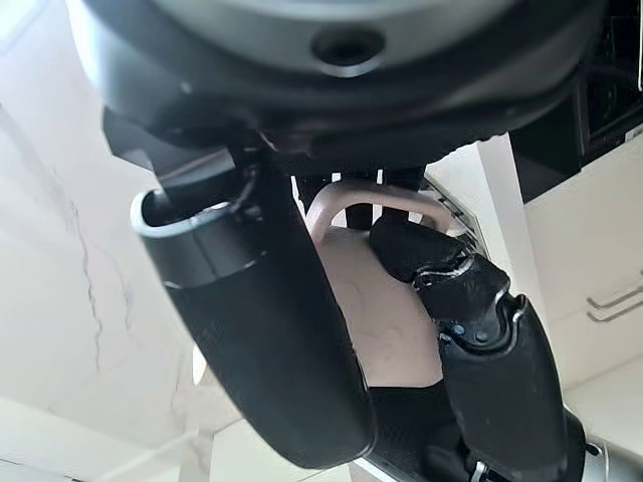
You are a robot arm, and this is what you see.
I need to know if pixel 372,364 is closer than 200 mm to the camera. Reply YES or NO. YES
Estimate depth: pixel 405,186. 128 mm
Guess how far pixel 568,21 is from the lens. 43 mm
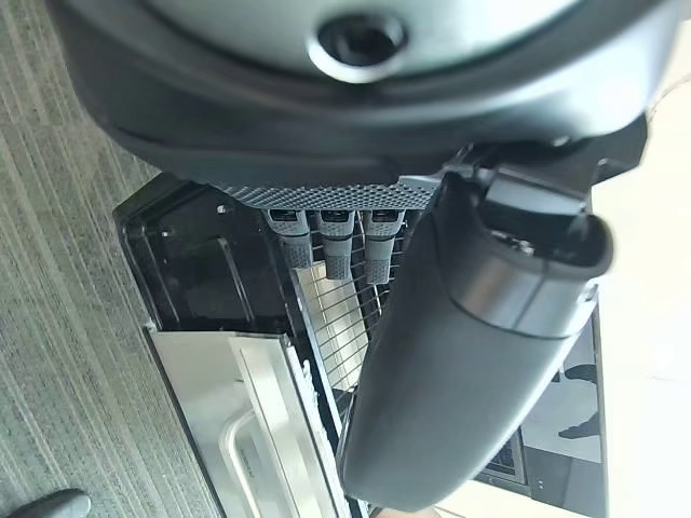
I need to know if pixel 475,70 is closer than 21 mm to the camera. Reply YES or NO. NO
Estimate depth: pixel 497,352. 60 mm
Guess how far pixel 98,277 is from the lens. 620 mm
